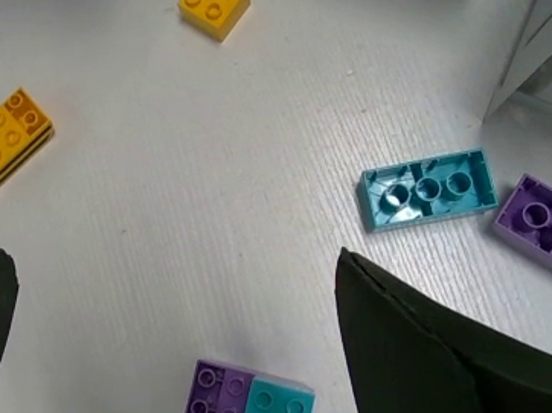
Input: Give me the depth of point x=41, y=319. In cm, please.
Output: about 34.5 centimetres
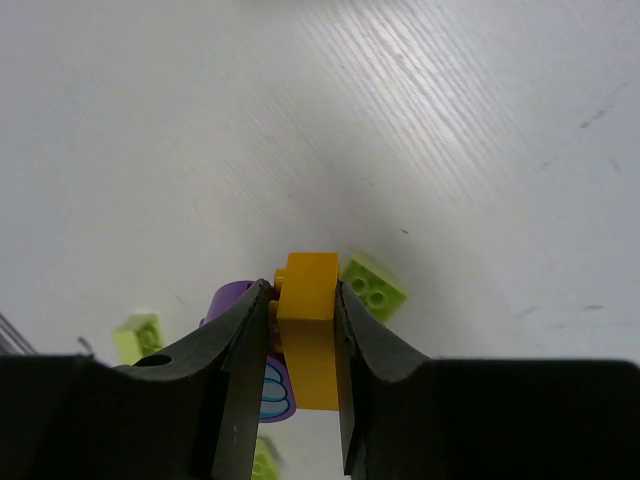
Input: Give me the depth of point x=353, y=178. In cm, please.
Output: about 27.0 centimetres
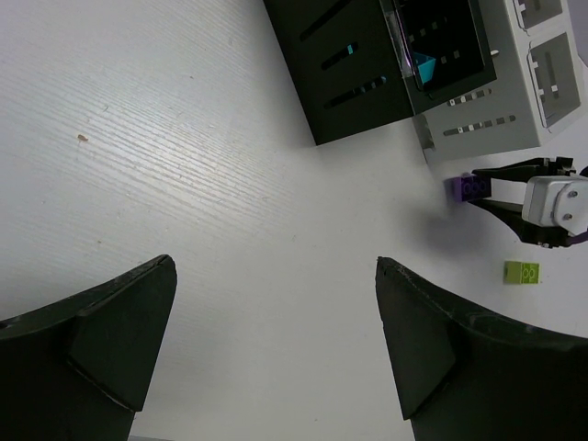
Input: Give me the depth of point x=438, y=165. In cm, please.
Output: about 45.4 centimetres
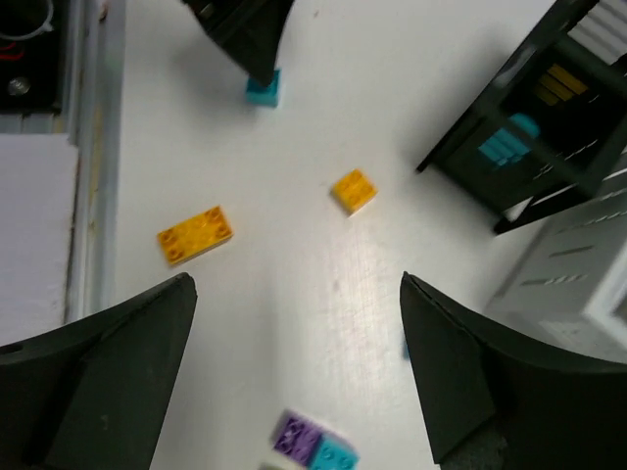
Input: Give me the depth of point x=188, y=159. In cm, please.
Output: about 38.5 centimetres
